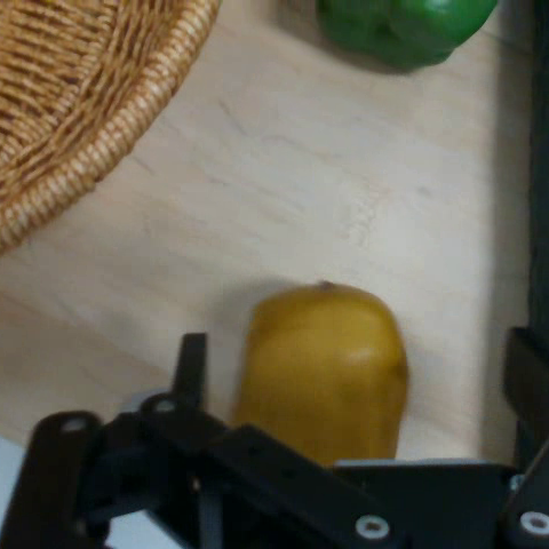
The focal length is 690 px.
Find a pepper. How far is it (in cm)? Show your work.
Position in the image: (410, 34)
Edges: (325, 34), (471, 34)
Size in pixels = 471 - 325 = 146 px
True size ≈ 5.2 cm
Distance = focal length * true size / size in pixels = 690 * 5.2 / 146 = 24.6 cm
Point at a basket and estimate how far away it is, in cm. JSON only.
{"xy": [10, 103], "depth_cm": 25.6}
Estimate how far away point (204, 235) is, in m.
0.26
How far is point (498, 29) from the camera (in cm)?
27.0
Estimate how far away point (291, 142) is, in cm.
26.3
